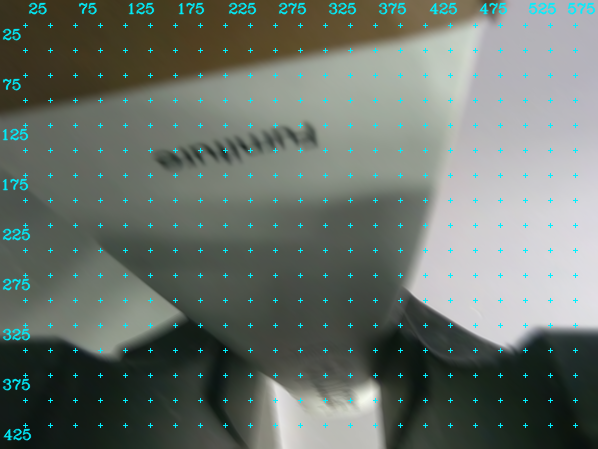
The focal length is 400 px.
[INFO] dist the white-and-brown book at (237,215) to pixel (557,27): 10.3 inches.
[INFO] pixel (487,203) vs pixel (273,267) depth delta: 8.6 inches.
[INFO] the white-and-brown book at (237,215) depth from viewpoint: 2.2 inches.
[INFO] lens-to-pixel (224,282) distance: 2.8 inches.
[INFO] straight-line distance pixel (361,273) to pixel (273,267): 0.6 inches.
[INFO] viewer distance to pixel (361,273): 2.8 inches.
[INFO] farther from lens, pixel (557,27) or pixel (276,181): Pixel (557,27).
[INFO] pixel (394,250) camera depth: 2.7 inches.
